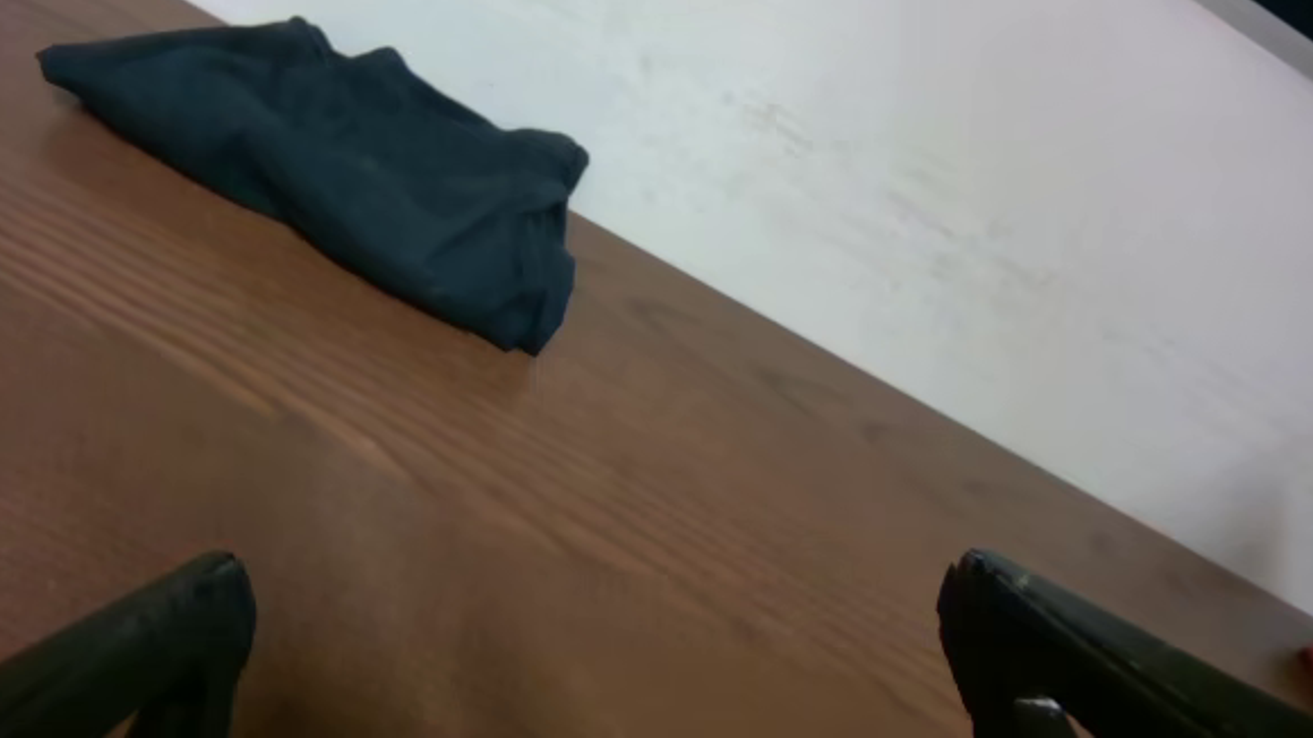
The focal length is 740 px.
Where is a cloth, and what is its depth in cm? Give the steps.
Pixel: (315, 134)
Opposite edges: (130, 39), (574, 264)
Size in pixels = √((574 − 130)² + (264 − 39)²) = 498 px
True size ≈ 28.3 cm
Depth = focal length × true size / size in pixels = 740 × 28.3 / 498 = 42.1 cm
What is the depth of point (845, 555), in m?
0.42
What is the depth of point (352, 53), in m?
0.56
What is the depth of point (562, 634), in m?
0.29
